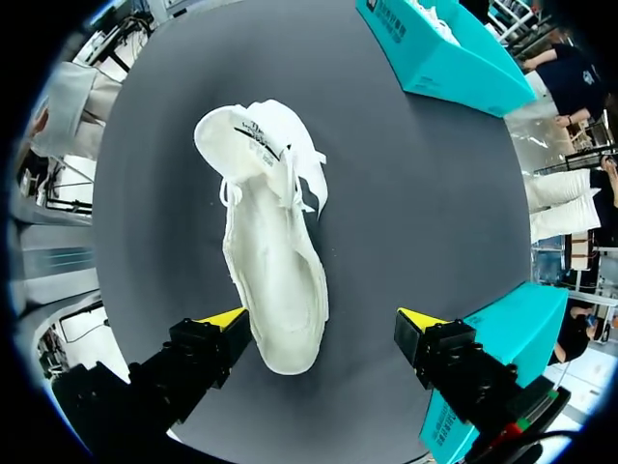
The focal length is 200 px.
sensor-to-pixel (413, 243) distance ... 262 mm
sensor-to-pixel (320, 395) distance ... 253 mm
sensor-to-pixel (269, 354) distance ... 147 mm
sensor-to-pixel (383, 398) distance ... 263 mm
